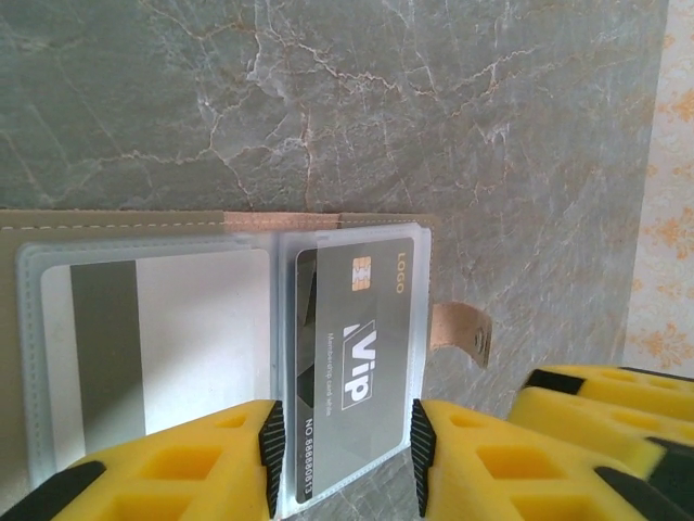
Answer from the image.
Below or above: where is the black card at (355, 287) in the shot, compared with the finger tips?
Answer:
above
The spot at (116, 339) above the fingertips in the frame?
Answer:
yes
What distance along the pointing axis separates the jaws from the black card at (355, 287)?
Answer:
0.057 m
